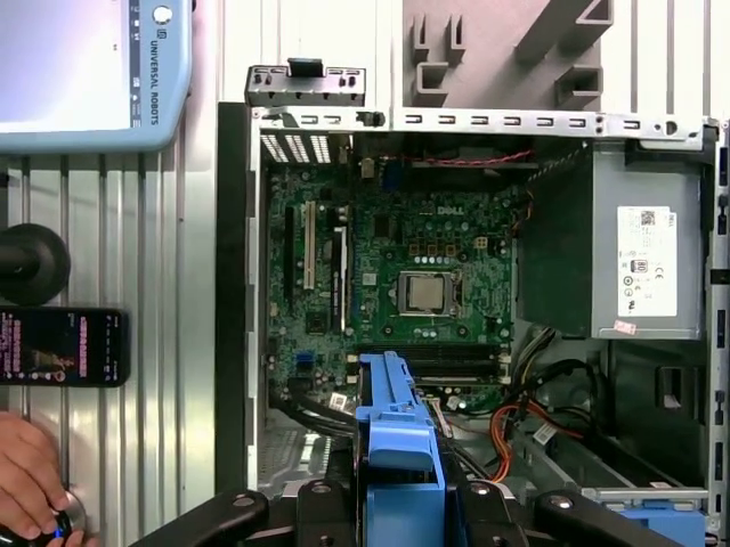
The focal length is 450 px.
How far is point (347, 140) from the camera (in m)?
0.36
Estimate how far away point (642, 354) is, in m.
0.41
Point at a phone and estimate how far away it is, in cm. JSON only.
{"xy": [51, 347], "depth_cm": 44.7}
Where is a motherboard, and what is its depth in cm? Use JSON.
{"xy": [381, 267], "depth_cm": 45.0}
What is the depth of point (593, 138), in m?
0.31
